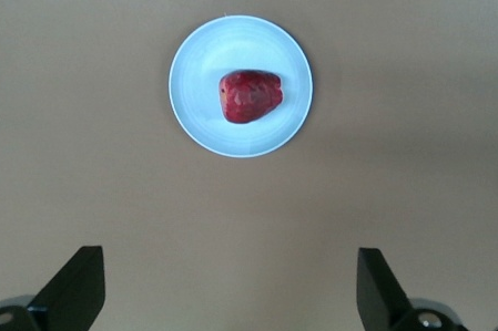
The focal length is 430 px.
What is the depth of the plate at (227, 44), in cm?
60.1
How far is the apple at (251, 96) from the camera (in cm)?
57.6
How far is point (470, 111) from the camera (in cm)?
61.1
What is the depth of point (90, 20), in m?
0.612
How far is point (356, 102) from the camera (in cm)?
61.7
